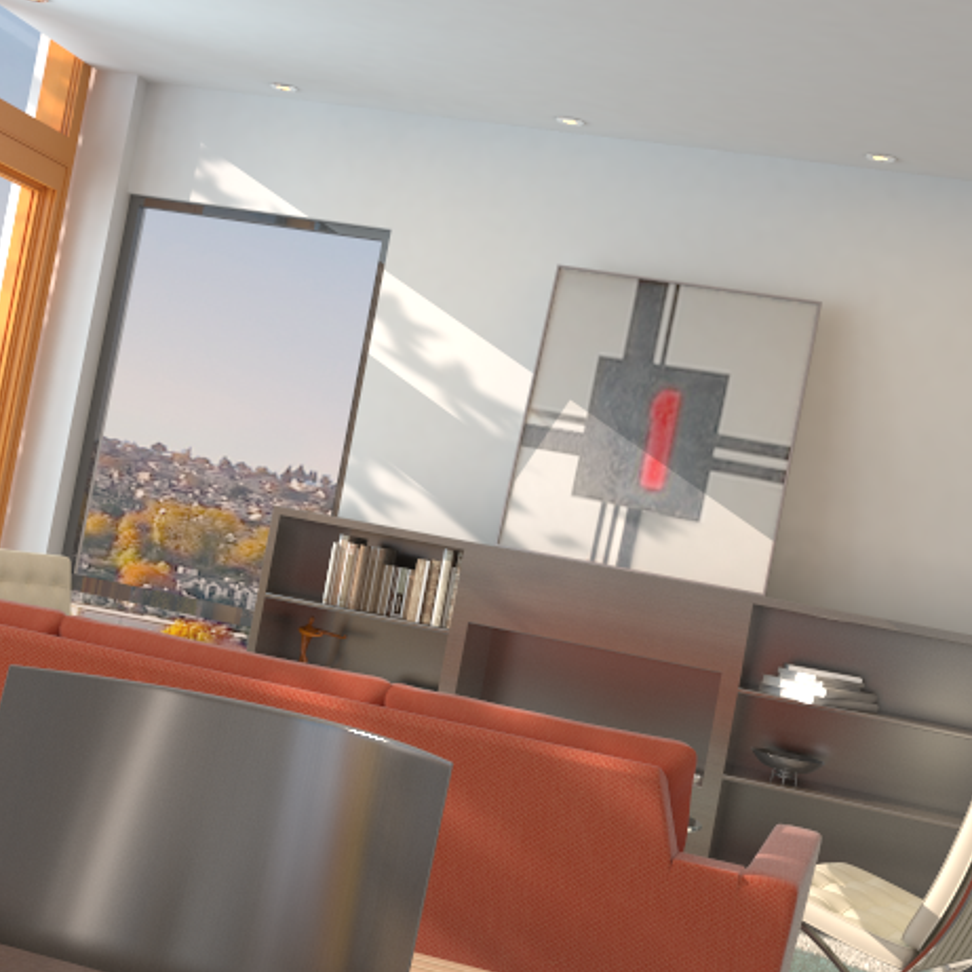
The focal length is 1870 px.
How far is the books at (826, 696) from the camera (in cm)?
784.0
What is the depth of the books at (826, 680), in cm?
784.2
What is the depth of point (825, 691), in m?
7.822
